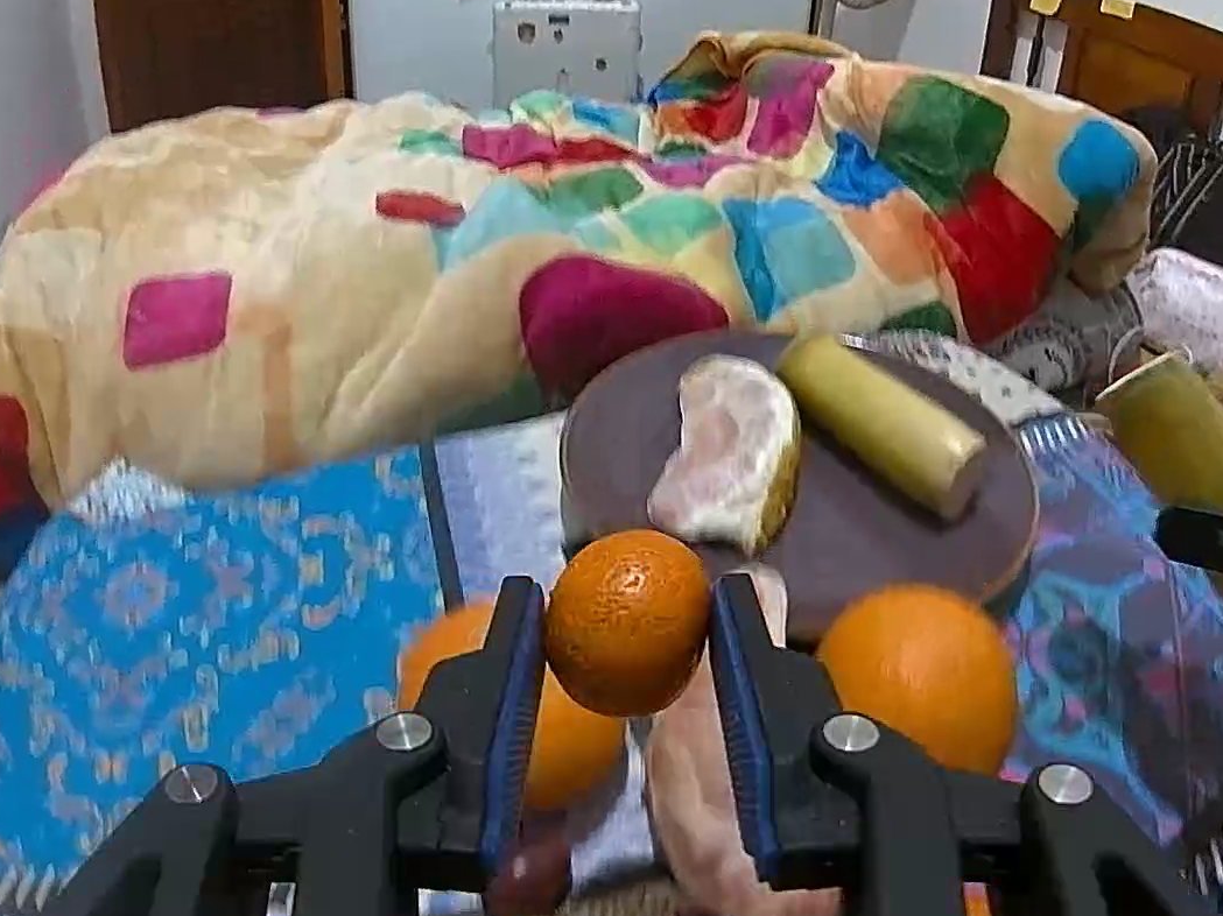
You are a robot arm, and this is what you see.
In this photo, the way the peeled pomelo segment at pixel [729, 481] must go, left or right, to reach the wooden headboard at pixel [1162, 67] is right.
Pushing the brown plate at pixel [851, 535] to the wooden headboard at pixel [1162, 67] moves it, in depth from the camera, farther
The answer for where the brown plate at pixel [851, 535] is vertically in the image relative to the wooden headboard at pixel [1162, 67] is down.
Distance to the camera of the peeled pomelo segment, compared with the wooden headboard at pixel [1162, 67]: closer.
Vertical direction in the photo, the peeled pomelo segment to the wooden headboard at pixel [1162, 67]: up.
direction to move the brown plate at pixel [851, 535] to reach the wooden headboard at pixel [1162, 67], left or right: right
